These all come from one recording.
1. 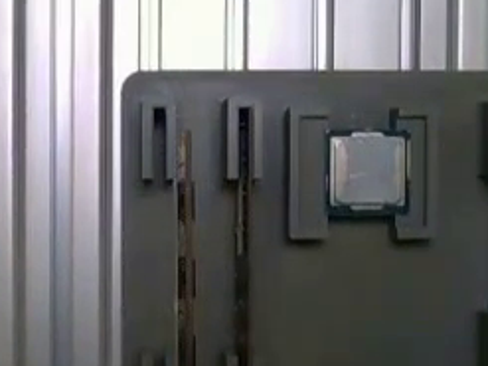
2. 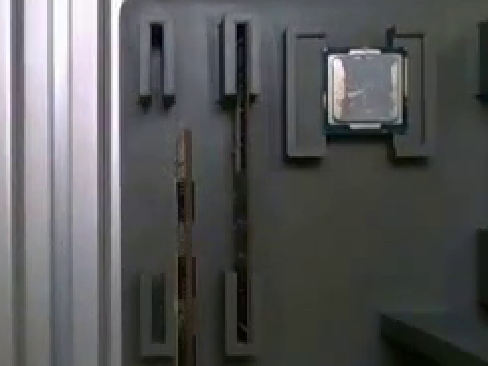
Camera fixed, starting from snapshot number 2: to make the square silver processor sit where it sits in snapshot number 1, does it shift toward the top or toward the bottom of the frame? toward the bottom
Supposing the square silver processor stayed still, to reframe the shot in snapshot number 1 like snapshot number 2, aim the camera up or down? down
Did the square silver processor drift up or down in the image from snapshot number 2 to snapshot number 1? down
